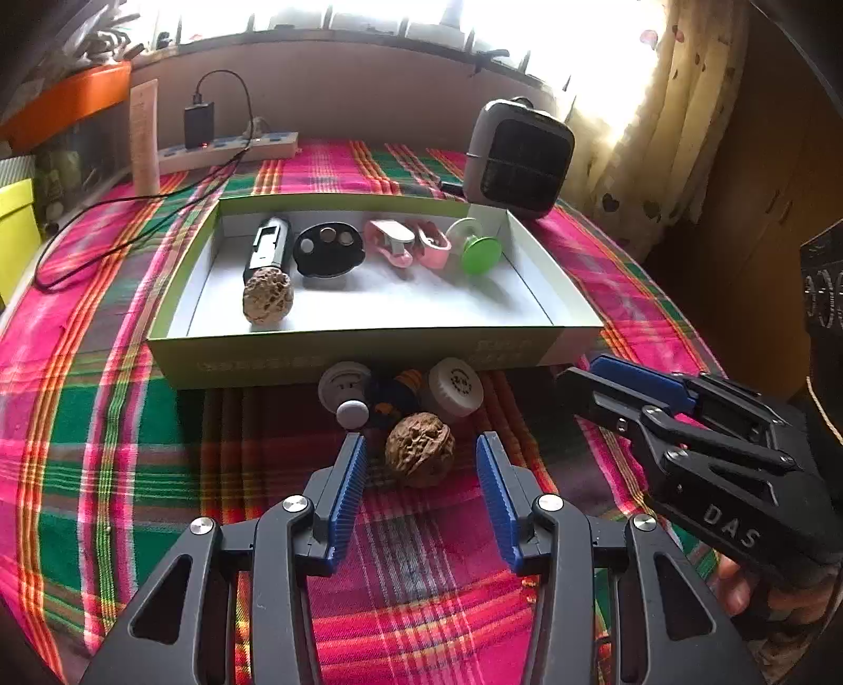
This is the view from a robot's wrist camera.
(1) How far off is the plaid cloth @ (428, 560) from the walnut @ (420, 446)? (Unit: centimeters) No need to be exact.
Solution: 5 cm
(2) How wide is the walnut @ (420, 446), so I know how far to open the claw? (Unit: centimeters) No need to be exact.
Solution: 3 cm
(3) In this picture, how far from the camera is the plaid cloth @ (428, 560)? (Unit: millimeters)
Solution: 109 mm
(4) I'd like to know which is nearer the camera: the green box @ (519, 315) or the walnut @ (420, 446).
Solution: the walnut
